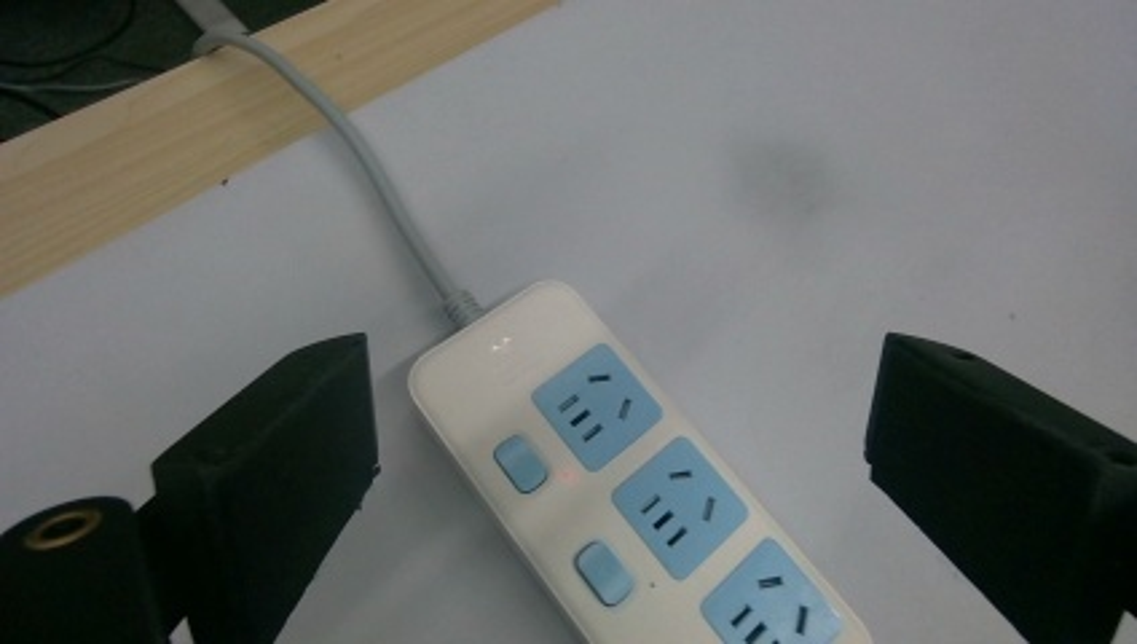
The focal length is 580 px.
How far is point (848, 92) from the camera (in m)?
0.32
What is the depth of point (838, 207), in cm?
28.5
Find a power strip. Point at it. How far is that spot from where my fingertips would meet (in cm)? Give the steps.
Where the fingertips would meet: pixel (618, 361), depth ~ 11.4 cm
Power strip: pixel (658, 551), depth ~ 18.1 cm
Ahead = object depth - fingertip depth = 18.1 - 11.4 = 6.7 cm
Right of the fingertips ~ 1.8 cm
Down from the fingertips ~ 6.4 cm
Straight-line distance = sqrt(ahead**2 + right**2 + down**2) = sqrt(6.7**2 + 1.8**2 + 6.4**2) = 9.4 cm
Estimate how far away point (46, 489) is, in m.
0.20
